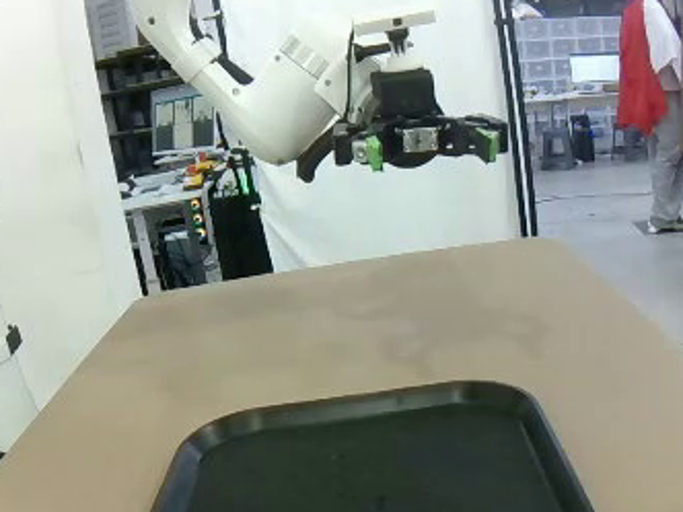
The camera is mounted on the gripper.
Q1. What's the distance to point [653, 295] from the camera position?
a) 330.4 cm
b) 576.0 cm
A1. a

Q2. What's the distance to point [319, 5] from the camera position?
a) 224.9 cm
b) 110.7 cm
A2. a

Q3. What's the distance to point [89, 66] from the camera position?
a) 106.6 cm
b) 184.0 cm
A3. b

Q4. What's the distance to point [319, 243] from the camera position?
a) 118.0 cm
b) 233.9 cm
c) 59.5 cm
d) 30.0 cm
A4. b

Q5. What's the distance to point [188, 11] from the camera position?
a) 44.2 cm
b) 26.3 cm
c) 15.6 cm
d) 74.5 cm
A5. d

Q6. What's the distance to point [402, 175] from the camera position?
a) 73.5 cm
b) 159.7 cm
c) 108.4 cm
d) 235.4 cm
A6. d

